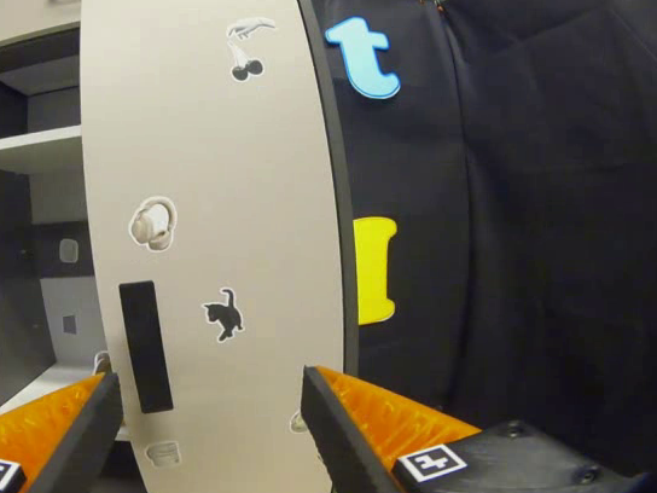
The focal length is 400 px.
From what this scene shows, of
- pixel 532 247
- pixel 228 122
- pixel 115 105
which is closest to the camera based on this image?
pixel 115 105

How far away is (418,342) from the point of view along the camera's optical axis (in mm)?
1168

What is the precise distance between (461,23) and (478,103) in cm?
30.8

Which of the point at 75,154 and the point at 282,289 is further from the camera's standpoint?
the point at 75,154

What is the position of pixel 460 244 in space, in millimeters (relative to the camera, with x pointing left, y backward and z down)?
(-418, -1172, 4)

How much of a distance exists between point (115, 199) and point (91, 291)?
0.427 meters

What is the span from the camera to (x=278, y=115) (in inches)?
15.36

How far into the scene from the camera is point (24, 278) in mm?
529

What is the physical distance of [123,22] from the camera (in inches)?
11.58

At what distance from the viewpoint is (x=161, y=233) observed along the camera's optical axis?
0.344 meters

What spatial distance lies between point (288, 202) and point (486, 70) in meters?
0.965

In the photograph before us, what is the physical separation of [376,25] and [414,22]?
0.166 m

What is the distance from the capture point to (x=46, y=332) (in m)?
0.595

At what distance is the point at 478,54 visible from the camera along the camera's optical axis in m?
1.014

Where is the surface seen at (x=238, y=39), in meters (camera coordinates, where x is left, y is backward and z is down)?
(0.084, -0.361, -0.256)

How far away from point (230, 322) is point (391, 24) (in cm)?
113.2

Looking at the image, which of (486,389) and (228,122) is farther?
(486,389)

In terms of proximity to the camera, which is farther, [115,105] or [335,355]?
[335,355]

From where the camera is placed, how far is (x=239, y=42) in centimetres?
36.2

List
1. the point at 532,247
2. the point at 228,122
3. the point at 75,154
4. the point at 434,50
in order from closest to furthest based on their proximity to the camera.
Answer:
the point at 228,122 → the point at 75,154 → the point at 532,247 → the point at 434,50

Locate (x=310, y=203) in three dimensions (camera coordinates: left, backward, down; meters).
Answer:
(0.018, -0.415, -0.052)

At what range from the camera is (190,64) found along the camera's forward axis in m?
0.338

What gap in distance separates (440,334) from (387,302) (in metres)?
0.254
